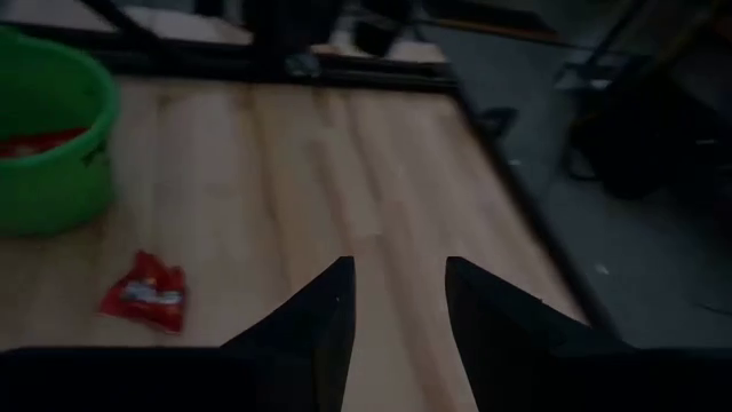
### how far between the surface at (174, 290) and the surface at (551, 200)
approximately 205.7cm

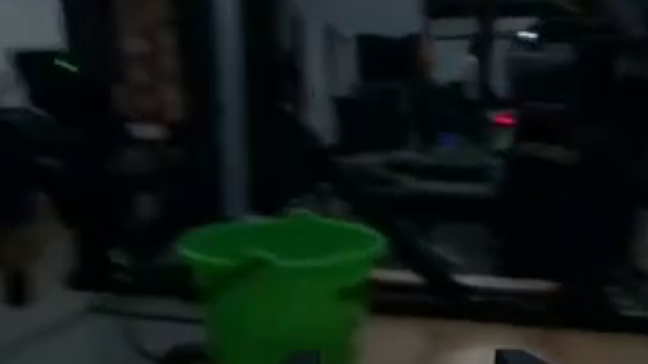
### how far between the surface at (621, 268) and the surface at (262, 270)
approximately 43.1cm

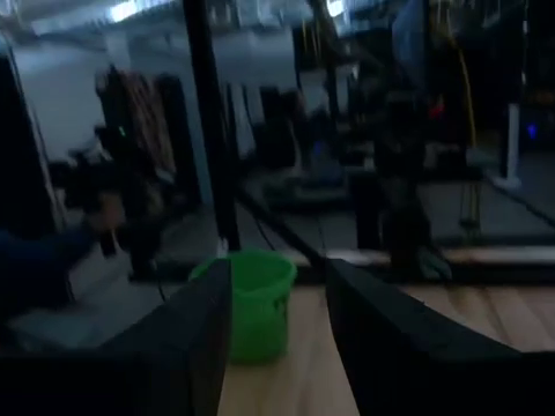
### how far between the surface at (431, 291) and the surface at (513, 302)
approximately 12.8cm

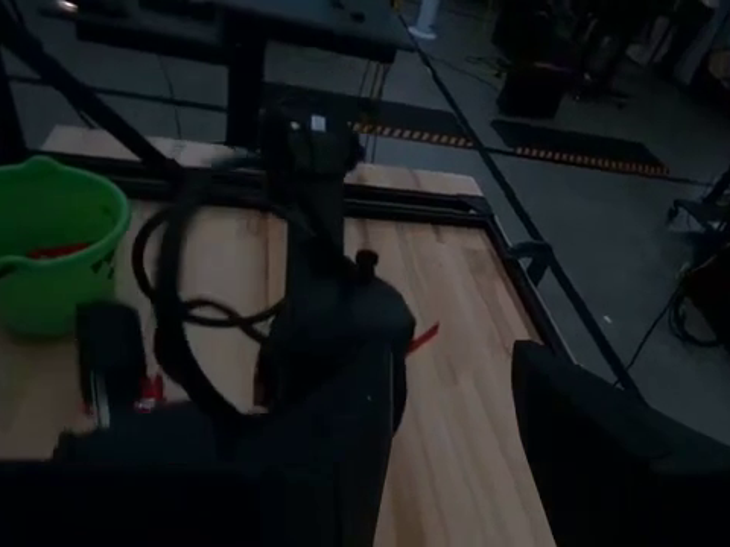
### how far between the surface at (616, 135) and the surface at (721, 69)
approximately 247.7cm

